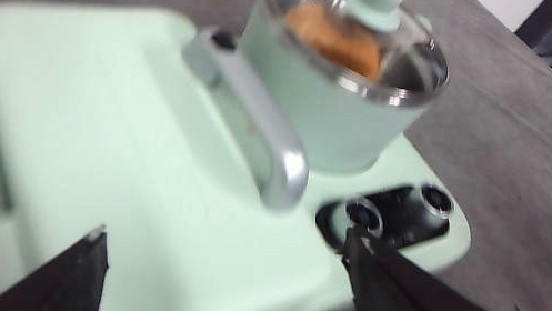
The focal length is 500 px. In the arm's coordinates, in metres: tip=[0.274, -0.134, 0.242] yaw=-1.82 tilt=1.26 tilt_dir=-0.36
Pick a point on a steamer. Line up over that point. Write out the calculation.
Steamer: at (342, 116)
Spot straight below the gripper: below the picture
Offset right in the picture: about 0.111 m
Offset up in the picture: about 0.192 m
Picture right, in the arm's axes = (cos(yaw), sin(yaw)) = (cos(-1.82), sin(-1.82)) = (-0.247, -0.969)
Picture up, in the arm's axes = (-sin(yaw), cos(yaw)) = (0.969, -0.247)
Move = offset right * picture right + offset up * picture up = 0.111 * (-0.247, -0.969) + 0.192 * (0.969, -0.247) = (0.159, -0.155) m
Target = tip + move = (0.274, -0.134) + (0.159, -0.155) = (0.433, -0.289) m
Distance to move = sqrt(0.159^2 + (-0.155)^2) = 0.222 m
Lined up to begin with (within 0.02 m)? 0.222 >= 0.02, so no
